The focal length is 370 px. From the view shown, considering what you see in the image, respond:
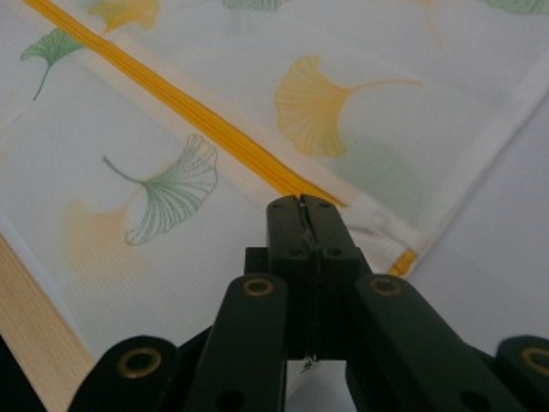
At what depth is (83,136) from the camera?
183 mm

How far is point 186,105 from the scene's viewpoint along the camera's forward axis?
6.94 inches

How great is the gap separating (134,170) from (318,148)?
0.082 m

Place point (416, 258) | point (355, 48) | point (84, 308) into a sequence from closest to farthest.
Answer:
1. point (416, 258)
2. point (84, 308)
3. point (355, 48)

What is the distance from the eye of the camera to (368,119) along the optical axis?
152 mm

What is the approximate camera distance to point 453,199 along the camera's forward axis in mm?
132

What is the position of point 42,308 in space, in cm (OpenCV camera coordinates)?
(-10.7, 4.7, 16.9)

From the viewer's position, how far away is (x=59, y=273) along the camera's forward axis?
153mm

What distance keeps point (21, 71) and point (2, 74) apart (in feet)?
0.046

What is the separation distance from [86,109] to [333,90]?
4.97 inches

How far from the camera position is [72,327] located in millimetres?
144

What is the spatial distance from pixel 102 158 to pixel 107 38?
0.086m

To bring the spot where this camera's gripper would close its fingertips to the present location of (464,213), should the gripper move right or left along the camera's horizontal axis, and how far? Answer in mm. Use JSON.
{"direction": "right", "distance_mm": 59}

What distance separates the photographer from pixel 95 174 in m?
0.171

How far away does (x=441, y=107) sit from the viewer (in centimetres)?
14.9

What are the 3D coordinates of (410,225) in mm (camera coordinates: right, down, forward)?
(46, 7, 128)

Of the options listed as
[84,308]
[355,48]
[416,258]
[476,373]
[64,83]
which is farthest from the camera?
[64,83]

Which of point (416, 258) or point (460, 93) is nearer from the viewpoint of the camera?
point (416, 258)

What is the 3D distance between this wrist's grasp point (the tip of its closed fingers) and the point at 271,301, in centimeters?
5.1

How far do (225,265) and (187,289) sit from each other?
1.7 cm

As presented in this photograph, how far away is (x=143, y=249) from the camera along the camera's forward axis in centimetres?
14.9

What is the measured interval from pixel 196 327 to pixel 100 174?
0.089 meters

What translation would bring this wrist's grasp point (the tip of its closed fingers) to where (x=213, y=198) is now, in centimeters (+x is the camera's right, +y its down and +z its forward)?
(-3.1, -1.0, 3.9)

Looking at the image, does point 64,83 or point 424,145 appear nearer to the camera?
point 424,145

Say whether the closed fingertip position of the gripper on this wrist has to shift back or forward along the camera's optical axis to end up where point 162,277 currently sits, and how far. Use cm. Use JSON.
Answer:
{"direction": "forward", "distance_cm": 3.0}

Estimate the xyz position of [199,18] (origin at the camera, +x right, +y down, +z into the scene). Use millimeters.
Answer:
(-41, -104, 204)

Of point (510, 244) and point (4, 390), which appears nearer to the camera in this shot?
point (510, 244)
